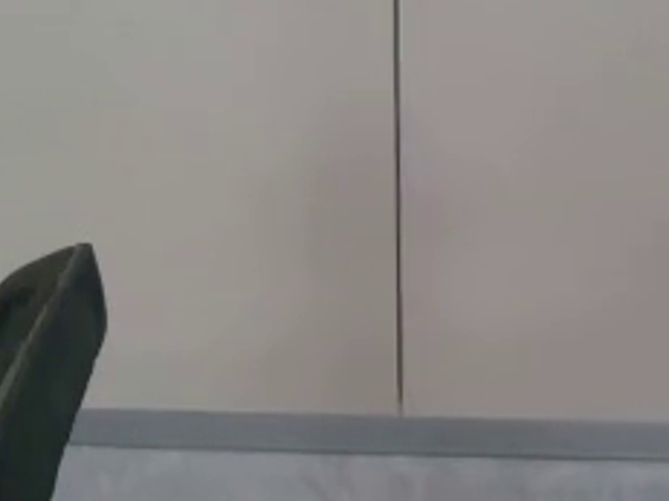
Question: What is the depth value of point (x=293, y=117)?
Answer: 72.7 centimetres

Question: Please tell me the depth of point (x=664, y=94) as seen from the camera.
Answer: 68.3 centimetres

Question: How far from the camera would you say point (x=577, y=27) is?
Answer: 66.0 centimetres

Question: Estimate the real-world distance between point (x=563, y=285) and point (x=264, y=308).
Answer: 26.4 centimetres

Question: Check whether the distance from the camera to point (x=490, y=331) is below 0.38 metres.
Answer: No

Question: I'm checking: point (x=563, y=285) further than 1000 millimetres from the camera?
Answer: No

